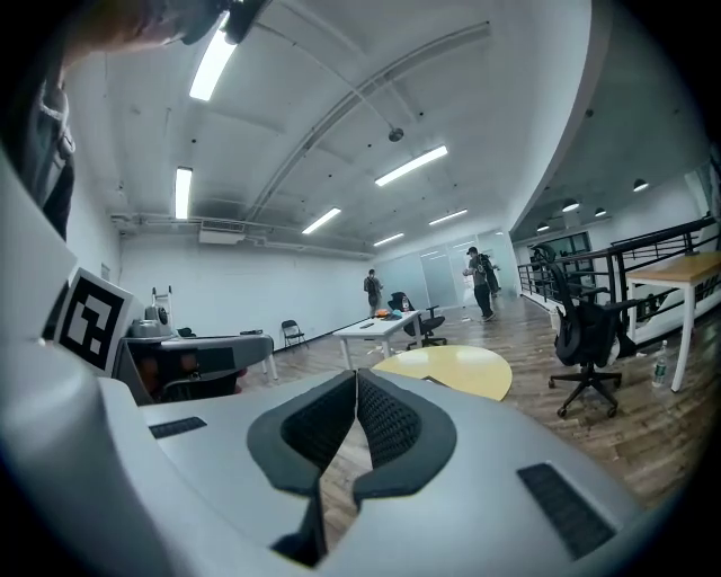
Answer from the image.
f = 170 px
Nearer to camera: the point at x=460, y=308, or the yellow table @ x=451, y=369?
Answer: The yellow table @ x=451, y=369.
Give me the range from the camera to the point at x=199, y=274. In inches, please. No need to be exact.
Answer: Approximately 117 inches.
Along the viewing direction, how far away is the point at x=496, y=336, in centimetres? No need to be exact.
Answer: Approximately 227 centimetres.
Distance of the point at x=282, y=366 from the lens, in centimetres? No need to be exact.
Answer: Approximately 296 centimetres.
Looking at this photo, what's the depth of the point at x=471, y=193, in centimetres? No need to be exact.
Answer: Approximately 454 centimetres.
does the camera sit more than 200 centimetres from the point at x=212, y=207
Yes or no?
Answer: Yes.
